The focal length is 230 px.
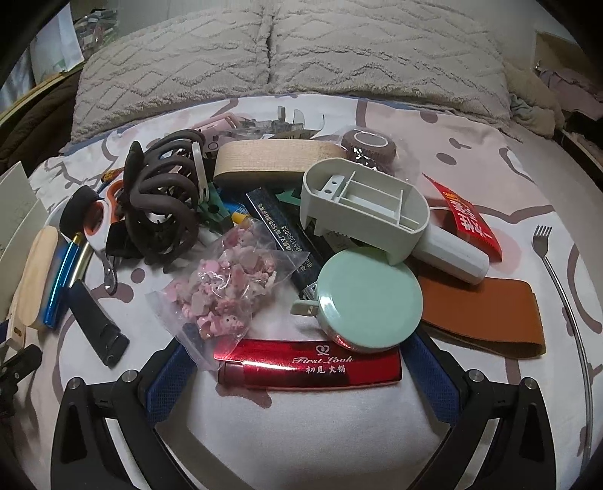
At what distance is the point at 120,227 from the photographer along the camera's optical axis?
11.5 centimetres

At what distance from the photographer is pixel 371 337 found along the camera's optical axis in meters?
0.081

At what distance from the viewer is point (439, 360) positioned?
0.072 m

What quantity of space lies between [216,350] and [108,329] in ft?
0.222

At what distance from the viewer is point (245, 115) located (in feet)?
0.730

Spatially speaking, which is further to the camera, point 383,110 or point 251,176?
point 383,110

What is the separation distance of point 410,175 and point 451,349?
0.465 feet

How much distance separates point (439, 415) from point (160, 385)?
102mm

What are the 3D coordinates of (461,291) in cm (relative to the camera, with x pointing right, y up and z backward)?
(8.4, -1.7, -10.2)

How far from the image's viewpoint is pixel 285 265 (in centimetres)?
9.7

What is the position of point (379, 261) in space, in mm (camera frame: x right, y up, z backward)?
(33, -1, -98)

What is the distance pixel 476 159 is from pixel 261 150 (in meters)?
0.245

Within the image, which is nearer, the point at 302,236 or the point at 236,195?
the point at 302,236

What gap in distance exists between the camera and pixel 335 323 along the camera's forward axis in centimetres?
8.4

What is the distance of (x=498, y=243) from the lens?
11.9 cm

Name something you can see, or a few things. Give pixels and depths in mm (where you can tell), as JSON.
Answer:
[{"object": "fork", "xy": [542, 245]}, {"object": "red lighter case", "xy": [309, 368], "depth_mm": 84}, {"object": "mint round case", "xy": [369, 298], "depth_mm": 89}, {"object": "red packet", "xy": [471, 222], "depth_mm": 112}, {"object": "grey plastic holder", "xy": [366, 207]}, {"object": "brown leather strip", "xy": [486, 309], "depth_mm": 93}]

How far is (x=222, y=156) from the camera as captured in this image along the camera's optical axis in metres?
0.124

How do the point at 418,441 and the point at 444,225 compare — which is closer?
the point at 418,441
